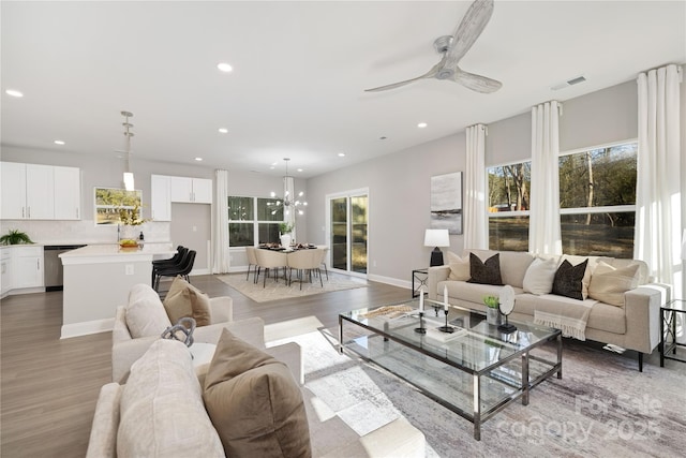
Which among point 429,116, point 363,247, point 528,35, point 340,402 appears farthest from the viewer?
point 363,247

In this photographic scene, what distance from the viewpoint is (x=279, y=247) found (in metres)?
6.91

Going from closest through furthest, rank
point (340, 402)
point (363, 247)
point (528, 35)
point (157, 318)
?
point (157, 318) < point (340, 402) < point (528, 35) < point (363, 247)

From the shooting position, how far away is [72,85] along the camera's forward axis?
11.1ft

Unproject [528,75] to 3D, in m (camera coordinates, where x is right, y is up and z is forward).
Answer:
(1.97, 1.63, 3.25)

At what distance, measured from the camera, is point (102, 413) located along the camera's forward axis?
91 cm

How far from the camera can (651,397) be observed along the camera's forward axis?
2191mm

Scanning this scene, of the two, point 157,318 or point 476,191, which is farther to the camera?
point 476,191

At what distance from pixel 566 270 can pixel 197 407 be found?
369 cm

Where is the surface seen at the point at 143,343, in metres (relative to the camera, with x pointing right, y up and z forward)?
(-1.03, -0.59, 1.57)

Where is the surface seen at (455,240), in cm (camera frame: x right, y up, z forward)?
(191, -20, 523)

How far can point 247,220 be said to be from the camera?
875cm

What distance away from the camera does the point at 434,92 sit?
364 centimetres

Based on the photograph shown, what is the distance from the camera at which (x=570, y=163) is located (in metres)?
3.98

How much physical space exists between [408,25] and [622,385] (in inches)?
128

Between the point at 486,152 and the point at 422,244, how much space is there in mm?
1934

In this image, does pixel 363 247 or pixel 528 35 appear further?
pixel 363 247

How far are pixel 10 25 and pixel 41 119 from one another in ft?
8.91

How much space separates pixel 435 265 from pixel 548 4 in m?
3.55

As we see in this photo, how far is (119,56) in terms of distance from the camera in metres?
2.82

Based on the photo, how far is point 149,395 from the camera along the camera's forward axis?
76cm

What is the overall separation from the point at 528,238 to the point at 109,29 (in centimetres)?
516

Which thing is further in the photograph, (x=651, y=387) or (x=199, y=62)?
(x=199, y=62)
